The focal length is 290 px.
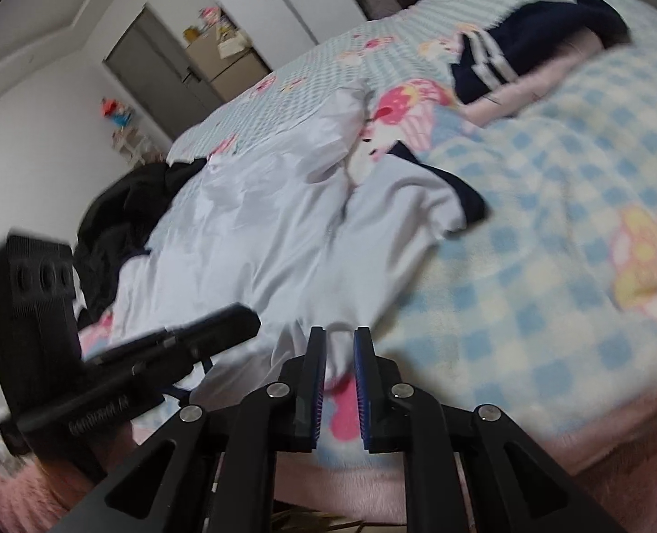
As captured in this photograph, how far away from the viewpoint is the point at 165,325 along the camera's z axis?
27.3 cm

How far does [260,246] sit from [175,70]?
3.040m

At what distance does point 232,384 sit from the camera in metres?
0.168

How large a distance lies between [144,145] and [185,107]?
0.591 meters

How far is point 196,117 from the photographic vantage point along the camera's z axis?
248.9cm

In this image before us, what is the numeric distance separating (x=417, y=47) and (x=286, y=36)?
160.9 centimetres

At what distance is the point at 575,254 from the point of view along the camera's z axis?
0.090 meters

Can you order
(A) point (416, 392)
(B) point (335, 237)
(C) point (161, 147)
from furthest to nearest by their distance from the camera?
(C) point (161, 147) > (B) point (335, 237) > (A) point (416, 392)

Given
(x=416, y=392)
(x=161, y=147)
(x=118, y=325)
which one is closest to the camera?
(x=416, y=392)

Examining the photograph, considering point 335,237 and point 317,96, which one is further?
point 317,96

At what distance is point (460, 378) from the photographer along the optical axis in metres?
0.107

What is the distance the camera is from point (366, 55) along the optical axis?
0.588 metres

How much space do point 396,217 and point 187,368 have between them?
0.446 ft

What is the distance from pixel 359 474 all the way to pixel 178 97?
3.290 metres

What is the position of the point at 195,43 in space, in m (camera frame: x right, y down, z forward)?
(-1.064, -1.746, 1.533)

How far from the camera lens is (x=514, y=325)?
0.101 meters

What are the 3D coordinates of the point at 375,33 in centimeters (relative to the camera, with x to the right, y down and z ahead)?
(15.5, -80.9, 72.7)

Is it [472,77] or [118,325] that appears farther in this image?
[118,325]

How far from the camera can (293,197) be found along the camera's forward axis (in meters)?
0.224

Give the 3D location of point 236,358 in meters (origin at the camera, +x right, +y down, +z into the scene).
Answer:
(-0.062, 0.061, 0.176)

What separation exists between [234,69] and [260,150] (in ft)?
6.390

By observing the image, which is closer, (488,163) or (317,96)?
(488,163)

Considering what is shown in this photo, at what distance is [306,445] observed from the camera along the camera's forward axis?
68 mm
